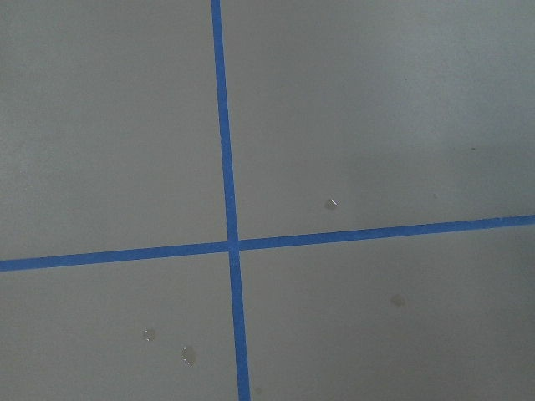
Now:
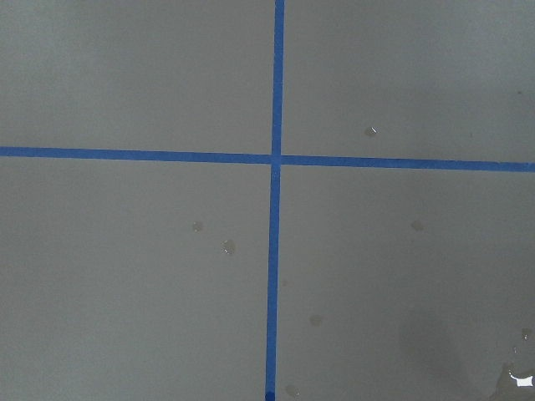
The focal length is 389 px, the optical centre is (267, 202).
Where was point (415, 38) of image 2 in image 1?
[361, 109]
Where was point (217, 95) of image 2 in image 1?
[163, 185]
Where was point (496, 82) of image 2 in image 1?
[449, 141]
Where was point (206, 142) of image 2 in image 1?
[153, 236]
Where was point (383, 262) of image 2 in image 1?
[368, 349]
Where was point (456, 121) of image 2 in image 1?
[416, 184]
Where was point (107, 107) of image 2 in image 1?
[41, 210]
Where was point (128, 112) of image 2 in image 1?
[65, 213]
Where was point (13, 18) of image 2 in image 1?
out of view
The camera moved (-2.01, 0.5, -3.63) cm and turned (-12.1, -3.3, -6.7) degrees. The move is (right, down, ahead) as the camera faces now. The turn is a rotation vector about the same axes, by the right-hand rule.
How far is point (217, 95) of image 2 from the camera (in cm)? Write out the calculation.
Match in image 1: (163, 185)
Lens distortion: small
With the camera's turn undone = (163, 185) rotated by (12.1, 3.3, 6.7) degrees = (191, 90)
Parallax in x = 191 − 217 = -26 px
Pixels from centre = 191 − 267 = -76 px
Depth = (focal length × move right − pixels from centre × move ahead) ÷ parallax = (389 × (-2.01) − (-76) × (-3.63)) ÷ (-26) = (-781.89 − 275.88) ÷ (-26) = -1057.77 ÷ (-26) = 40.7 cm
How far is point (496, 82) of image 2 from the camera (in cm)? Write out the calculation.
Match in image 1: (449, 141)
Lens distortion: small
With the camera's turn undone = (449, 141) rotated by (12.1, 3.3, 6.7) degrees = (499, 75)
Parallax in y = 75 − 82 = -7 px, too small to triangulate
Estimated depth ≈ 41.2 cm
